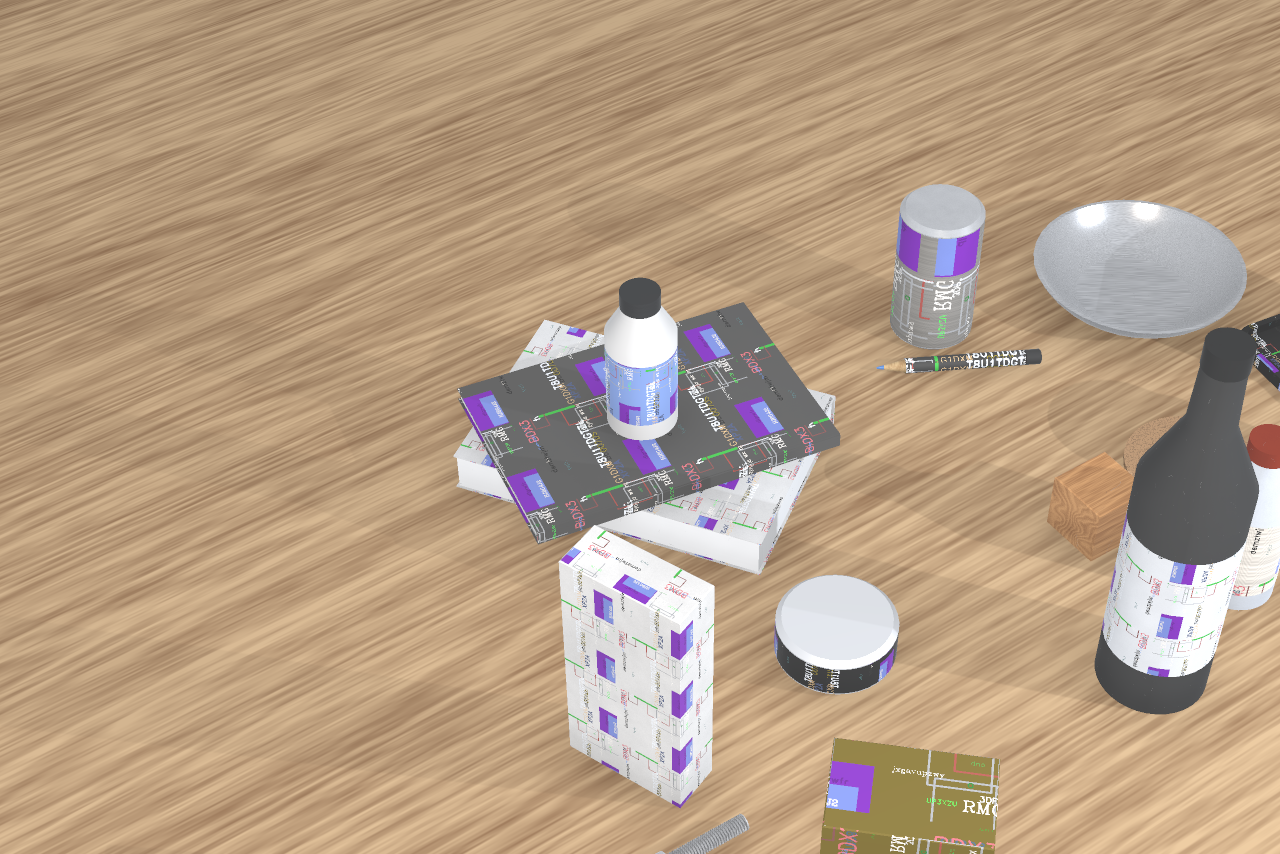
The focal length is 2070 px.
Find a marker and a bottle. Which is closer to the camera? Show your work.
Marker: pixel (965, 361), depth ≈ 163.6 cm
Bottle: pixel (641, 363), depth ≈ 147.5 cm
Depths: 147.5 < 163.6
Closer to the camera: bottle
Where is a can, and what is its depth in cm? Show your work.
Location: (836, 634)
Edge pixels: (774, 634), (898, 634)
Size in pixels = 898 - 774 = 124 px
Actual size ≈ 8.4 cm
Depth = focal length · actual size / size in pixels = 2070 · 8.4 / 124 = 140.2 cm
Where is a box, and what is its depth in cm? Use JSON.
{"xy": [638, 664], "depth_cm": 127.1}
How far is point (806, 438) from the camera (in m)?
1.528
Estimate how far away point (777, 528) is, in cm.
151.5
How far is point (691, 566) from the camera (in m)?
1.498
